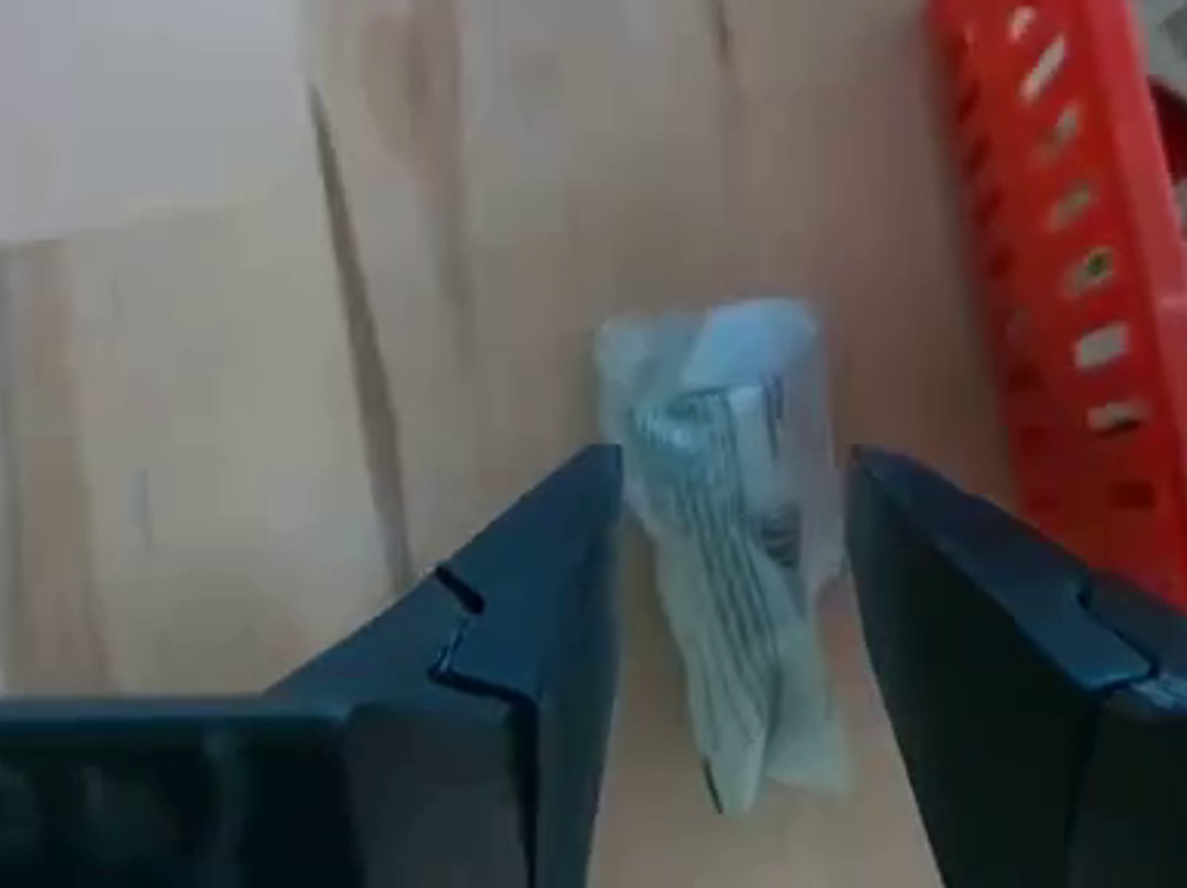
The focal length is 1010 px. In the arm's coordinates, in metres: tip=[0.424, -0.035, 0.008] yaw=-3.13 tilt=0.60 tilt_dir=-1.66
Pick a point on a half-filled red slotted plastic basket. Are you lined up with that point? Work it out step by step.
Half-filled red slotted plastic basket: pixel (1037, 242)
Where the gripper would land if lowered vertically: (742, 507)
Error right in the picture ≈ 0.029 m
Error up in the picture ≈ 0.027 m
Picture right, in the arm's axes = (cos(yaw), sin(yaw)) = (cos(-3.13), sin(-3.13)) = (-1.000, -0.012)
Picture up, in the arm's axes = (-sin(yaw), cos(yaw)) = (0.012, -1.000)
Move = error right * picture right + error up * picture up = 0.029 * (-1.000, -0.012) + 0.027 * (0.012, -1.000) = (-0.029, -0.027) m
New position = tip + move = (0.424, -0.035) + (-0.029, -0.027) = (0.395, -0.062) m
Distance to move = sqrt((-0.029)^2 + (-0.027)^2) = 0.040 m
Lined up (within 0.02 m)? 0.040 >= 0.02, so no
